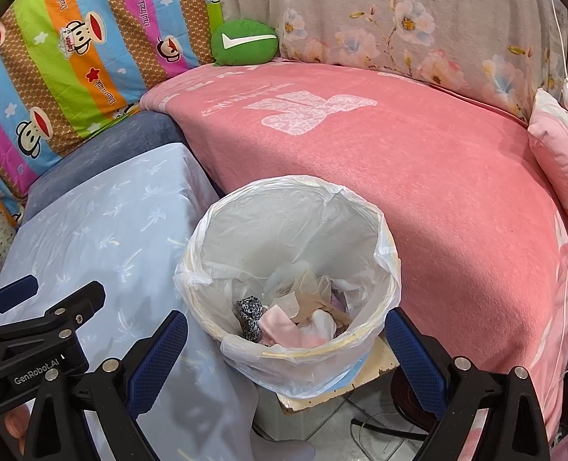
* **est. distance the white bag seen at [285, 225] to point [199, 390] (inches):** 10.8
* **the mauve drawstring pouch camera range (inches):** not in this picture
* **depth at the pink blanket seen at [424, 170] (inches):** 12.0
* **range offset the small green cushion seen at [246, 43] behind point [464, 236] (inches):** 28.5
